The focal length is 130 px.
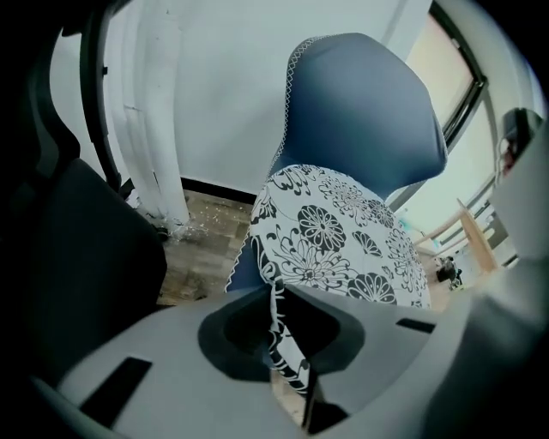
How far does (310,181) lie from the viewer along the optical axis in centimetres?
21.3

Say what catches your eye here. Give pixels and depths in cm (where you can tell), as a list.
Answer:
- cushion [343, 231]: 17.8 cm
- white pillar [158, 129]

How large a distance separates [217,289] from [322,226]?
55.0 centimetres

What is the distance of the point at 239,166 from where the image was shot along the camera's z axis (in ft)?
1.965

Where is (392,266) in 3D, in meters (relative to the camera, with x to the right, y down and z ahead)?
(0.197, 0.078, 0.166)

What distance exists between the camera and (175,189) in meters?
0.437

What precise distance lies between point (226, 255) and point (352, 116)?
0.679 metres

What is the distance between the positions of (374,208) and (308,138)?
0.221 metres

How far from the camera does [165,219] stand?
561mm

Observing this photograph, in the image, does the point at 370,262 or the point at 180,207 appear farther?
the point at 180,207

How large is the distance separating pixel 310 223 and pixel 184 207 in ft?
1.981

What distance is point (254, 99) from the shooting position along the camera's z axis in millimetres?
369

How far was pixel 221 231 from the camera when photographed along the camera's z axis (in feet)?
2.121

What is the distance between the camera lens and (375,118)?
19.5cm

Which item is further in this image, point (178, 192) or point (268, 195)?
point (178, 192)

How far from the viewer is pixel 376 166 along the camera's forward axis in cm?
26.9

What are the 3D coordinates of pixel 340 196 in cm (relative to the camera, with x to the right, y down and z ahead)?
(12.6, -4.5, 23.4)

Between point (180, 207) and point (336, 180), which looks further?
point (180, 207)
